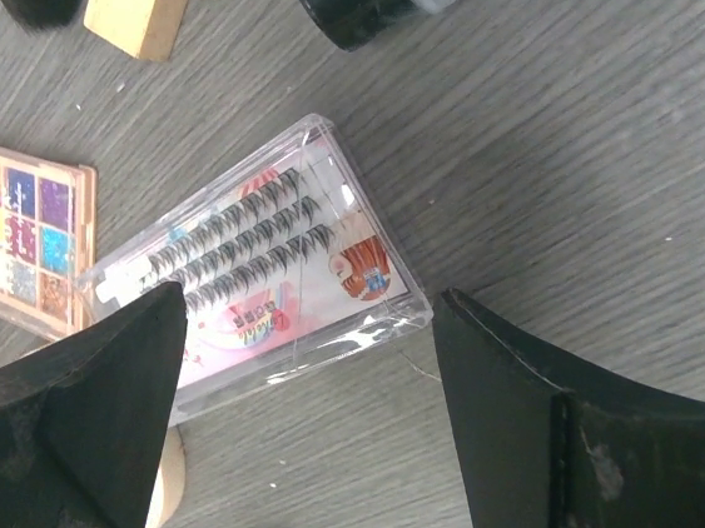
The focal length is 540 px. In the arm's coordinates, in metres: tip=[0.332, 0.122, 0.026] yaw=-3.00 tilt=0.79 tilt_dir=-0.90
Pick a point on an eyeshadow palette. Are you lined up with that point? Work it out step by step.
Eyeshadow palette: at (18, 197)
Going straight down, the gripper lands at: (334, 284)
Offset right in the picture: about -0.130 m
Offset up in the picture: about 0.019 m
Picture right, in the arm's axes = (cos(yaw), sin(yaw)) = (cos(-3.00), sin(-3.00)) = (-0.990, -0.141)
Picture up, in the arm's axes = (-sin(yaw), cos(yaw)) = (0.141, -0.990)
Move = offset right * picture right + offset up * picture up = -0.130 * (-0.990, -0.141) + 0.019 * (0.141, -0.990) = (0.131, 0.000) m
New position = tip + move = (0.332, 0.122) + (0.131, 0.000) = (0.463, 0.122) m
Distance to move = sqrt(0.131^2 + 0.000^2) = 0.131 m
Lined up (within 0.02 m)? 0.131 >= 0.02, so no
